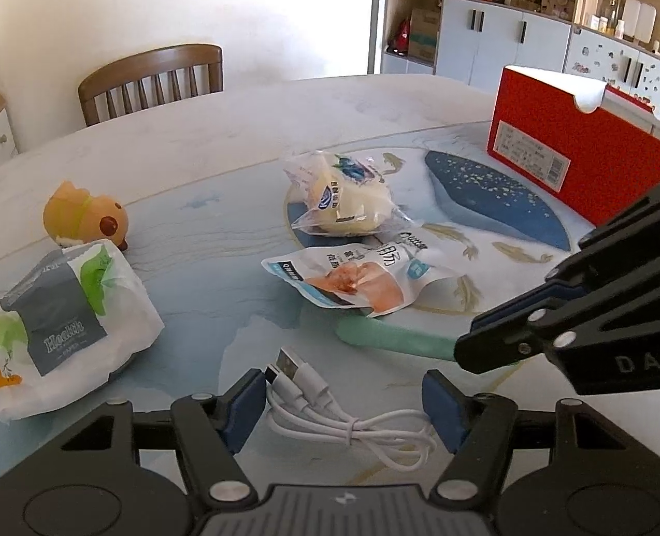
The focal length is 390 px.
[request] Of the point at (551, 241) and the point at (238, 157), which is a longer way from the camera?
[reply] The point at (238, 157)
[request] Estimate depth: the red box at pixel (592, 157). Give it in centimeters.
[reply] Approx. 28.5 centimetres
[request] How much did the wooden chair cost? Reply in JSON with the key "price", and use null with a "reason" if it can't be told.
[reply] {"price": null, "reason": "The photo can't show what the chair cost."}
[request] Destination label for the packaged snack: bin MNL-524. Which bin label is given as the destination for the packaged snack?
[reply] The packaged snack should go to bin MNL-524.
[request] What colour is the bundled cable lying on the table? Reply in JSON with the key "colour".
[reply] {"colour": "white"}
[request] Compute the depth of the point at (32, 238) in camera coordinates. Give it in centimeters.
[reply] Approx. 27.2 centimetres
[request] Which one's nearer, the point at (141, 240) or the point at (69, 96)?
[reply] The point at (141, 240)
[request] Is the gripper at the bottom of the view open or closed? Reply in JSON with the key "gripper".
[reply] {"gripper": "open"}
